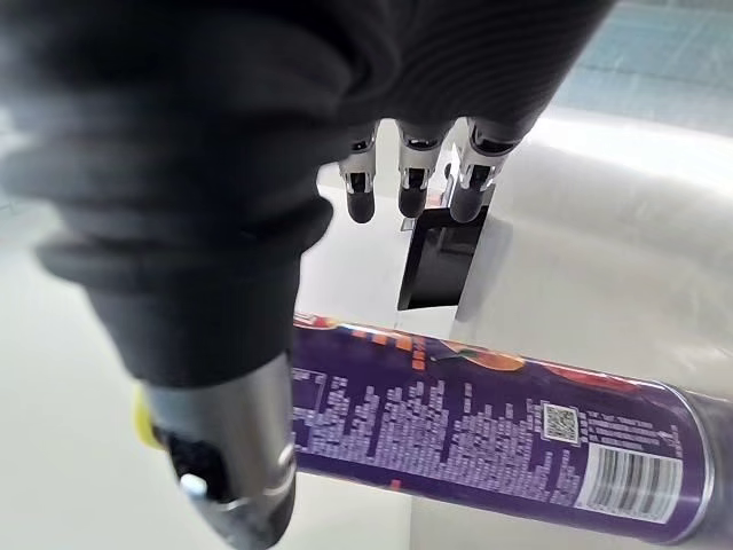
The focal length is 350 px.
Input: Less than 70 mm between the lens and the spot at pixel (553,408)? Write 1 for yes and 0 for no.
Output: 0
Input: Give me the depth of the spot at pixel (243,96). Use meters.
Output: 0.043 m.
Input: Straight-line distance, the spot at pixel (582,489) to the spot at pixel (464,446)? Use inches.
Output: 1.6 in.
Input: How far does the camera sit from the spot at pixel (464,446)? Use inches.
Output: 4.4 in.
